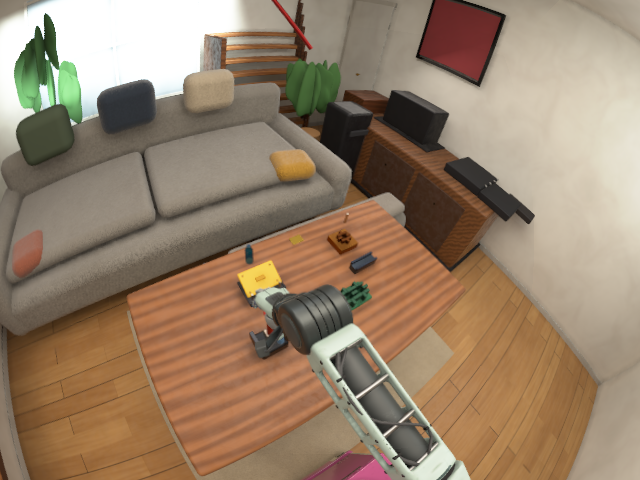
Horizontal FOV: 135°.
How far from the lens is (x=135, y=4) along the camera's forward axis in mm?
1366

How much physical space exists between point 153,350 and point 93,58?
2.633 m

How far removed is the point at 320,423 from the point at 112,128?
239.8cm

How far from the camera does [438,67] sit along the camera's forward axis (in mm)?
2249

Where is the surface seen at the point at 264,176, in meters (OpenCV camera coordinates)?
(-0.381, -0.436, 1.811)

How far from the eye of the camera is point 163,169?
5.521 feet

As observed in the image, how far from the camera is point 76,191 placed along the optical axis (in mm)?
1393

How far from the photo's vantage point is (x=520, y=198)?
2.092 metres

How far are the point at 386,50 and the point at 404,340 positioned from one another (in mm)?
3170

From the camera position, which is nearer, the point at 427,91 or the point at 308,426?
the point at 308,426

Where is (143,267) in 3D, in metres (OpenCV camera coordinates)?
(-1.081, 0.168, 1.424)

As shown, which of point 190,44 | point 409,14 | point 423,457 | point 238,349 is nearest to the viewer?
point 423,457

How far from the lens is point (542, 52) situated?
1.350m

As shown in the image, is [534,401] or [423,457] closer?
[423,457]

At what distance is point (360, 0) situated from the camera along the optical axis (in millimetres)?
2491

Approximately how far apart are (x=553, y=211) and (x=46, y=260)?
3.866 metres

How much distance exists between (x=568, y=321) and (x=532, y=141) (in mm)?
1844

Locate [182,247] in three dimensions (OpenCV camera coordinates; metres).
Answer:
(-0.848, 0.046, 1.535)

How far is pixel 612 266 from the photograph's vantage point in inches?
55.37

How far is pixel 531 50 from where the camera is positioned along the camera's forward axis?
142.2 centimetres

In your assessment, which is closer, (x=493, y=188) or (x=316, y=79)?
(x=493, y=188)

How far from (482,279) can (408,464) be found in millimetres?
2592

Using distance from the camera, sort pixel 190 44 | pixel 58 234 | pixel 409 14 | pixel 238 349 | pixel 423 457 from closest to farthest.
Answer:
pixel 423 457 < pixel 238 349 < pixel 58 234 < pixel 190 44 < pixel 409 14
